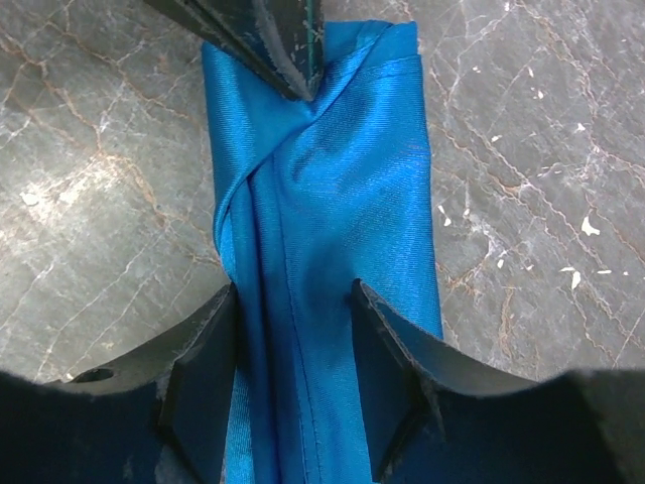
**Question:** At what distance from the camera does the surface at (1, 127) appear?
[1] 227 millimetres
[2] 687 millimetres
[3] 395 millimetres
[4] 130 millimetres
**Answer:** [4] 130 millimetres

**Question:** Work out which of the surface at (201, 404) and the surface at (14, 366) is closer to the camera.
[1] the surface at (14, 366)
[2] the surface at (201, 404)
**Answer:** [2] the surface at (201, 404)

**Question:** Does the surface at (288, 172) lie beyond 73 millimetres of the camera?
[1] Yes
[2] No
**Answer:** [1] Yes

